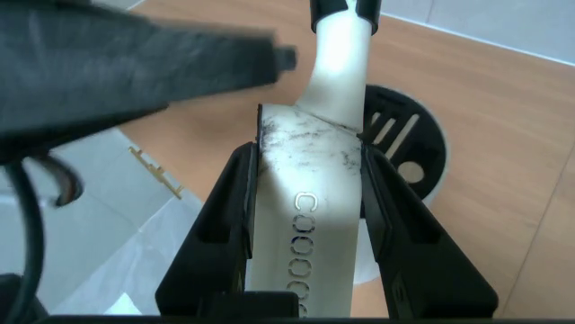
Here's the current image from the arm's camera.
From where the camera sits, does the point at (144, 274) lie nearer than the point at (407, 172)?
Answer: No.
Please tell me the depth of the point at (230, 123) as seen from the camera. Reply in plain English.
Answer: Along the camera's viewing axis, the point at (230, 123) is 59.9 cm out.
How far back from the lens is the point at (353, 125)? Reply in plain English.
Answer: From the lens, the point at (353, 125) is about 12.5 cm away.
